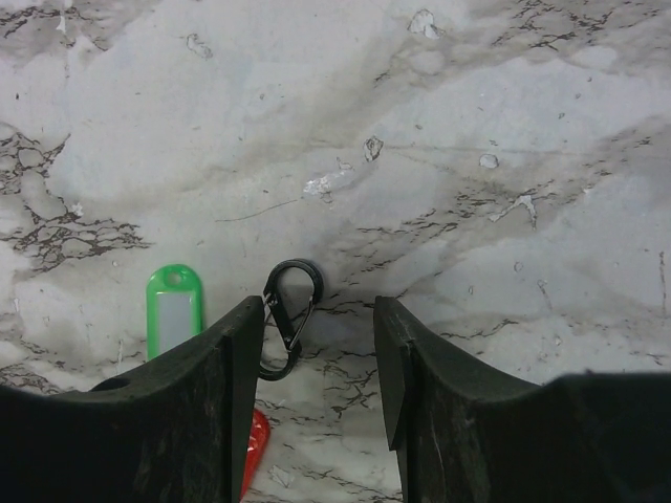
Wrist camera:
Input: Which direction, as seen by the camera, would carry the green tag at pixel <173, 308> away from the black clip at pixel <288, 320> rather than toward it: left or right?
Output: Left
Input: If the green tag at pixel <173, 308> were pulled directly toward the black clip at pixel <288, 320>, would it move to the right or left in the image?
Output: Right
